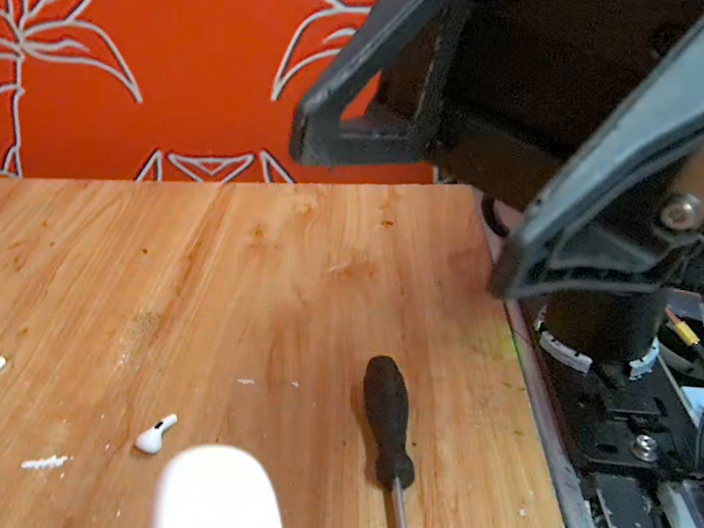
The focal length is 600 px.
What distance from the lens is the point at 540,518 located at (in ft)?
1.136

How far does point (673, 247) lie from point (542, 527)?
0.216 metres

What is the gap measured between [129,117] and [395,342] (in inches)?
17.62

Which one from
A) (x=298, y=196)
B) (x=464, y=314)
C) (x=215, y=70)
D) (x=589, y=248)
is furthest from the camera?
(x=215, y=70)

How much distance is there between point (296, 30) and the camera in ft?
2.135

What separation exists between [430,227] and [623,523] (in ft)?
0.935

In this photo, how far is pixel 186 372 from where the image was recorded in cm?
41.4

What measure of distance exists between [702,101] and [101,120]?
2.262 ft

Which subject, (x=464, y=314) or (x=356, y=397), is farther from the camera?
(x=464, y=314)

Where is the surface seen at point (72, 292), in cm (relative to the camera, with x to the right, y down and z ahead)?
(-24.1, 2.4, 48.0)

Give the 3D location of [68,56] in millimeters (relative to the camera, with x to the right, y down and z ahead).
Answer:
(-338, -234, 658)

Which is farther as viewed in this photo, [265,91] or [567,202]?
[265,91]

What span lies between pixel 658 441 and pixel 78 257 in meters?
0.453

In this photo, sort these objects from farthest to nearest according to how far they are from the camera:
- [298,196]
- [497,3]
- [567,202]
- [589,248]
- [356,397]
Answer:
[298,196] → [356,397] → [497,3] → [589,248] → [567,202]

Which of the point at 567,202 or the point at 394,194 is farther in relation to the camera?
the point at 394,194

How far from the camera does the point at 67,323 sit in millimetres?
448

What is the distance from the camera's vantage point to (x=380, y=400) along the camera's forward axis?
0.378 meters

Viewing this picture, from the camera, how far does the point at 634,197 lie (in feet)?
0.560

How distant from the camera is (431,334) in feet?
1.521

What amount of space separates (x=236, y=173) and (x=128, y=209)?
0.173m

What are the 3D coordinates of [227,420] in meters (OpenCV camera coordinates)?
(-0.082, 0.094, 0.381)

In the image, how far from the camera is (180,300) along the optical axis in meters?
0.479

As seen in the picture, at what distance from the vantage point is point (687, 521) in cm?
35.9
